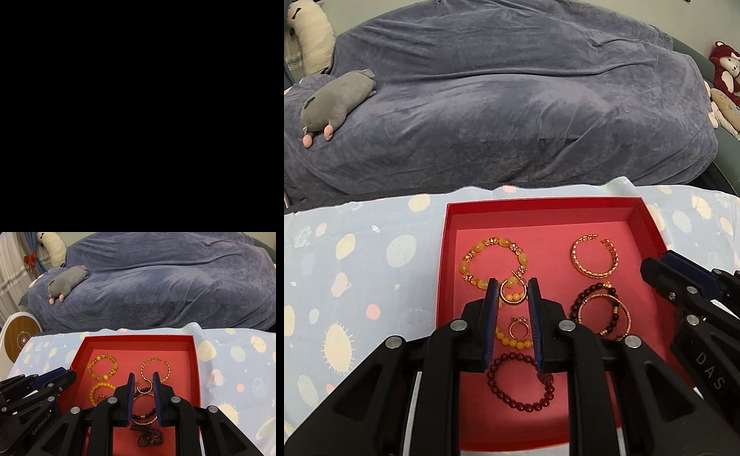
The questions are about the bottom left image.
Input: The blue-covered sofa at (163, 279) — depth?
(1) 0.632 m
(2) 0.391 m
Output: 1
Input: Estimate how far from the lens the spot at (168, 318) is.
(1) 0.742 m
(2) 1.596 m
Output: 1
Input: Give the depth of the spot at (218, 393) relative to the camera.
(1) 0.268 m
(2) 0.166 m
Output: 2
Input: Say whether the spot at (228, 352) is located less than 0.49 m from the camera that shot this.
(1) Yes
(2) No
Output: 1
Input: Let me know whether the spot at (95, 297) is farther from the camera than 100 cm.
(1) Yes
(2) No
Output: 2
